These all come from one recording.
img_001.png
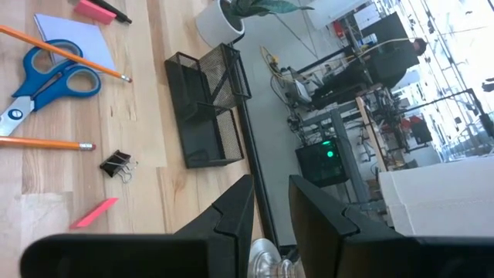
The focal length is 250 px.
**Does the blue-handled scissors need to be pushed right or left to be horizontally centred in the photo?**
Right

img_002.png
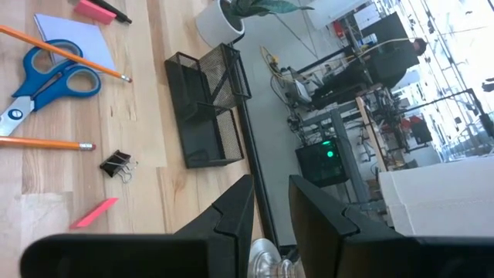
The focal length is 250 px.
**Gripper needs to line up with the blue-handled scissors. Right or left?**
Left

